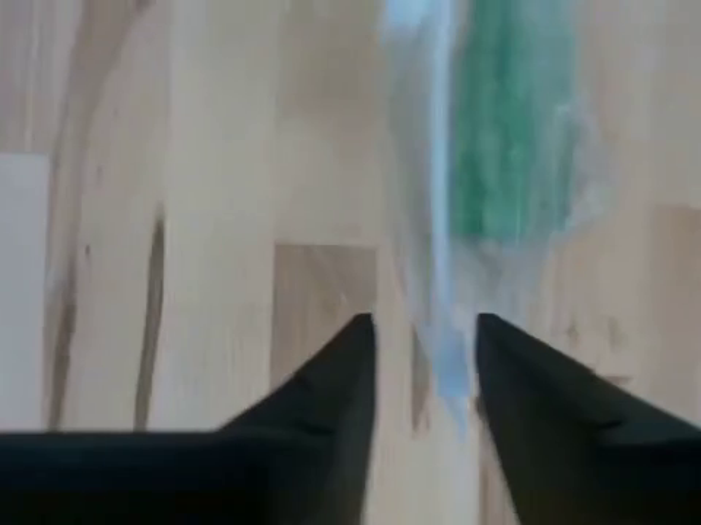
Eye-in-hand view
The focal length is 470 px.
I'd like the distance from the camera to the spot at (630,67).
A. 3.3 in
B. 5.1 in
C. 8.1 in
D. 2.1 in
C.
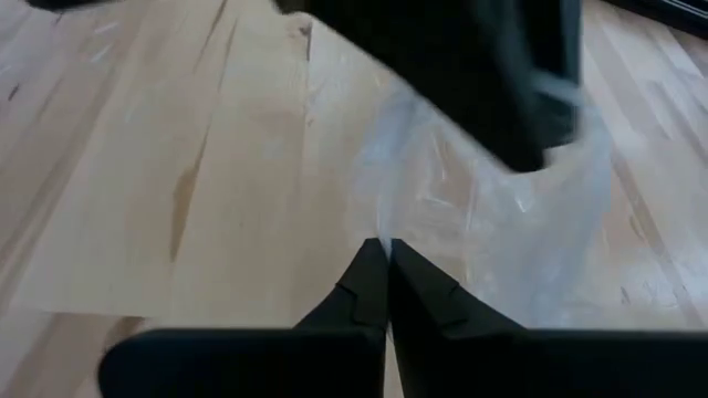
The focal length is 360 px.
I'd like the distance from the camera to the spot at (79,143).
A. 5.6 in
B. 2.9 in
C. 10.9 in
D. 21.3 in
A.
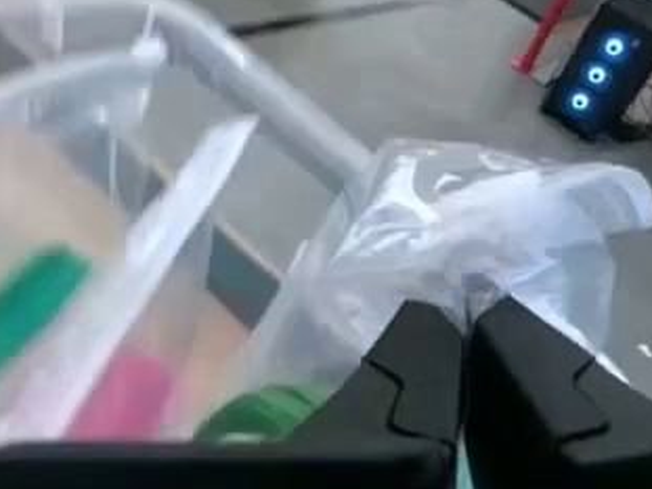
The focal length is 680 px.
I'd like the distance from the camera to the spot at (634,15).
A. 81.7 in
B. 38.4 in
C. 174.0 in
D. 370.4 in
A.
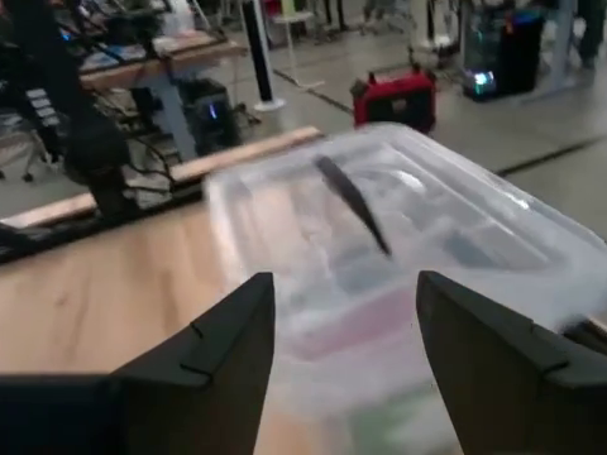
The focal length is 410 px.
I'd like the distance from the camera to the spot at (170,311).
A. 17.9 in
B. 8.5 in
A.
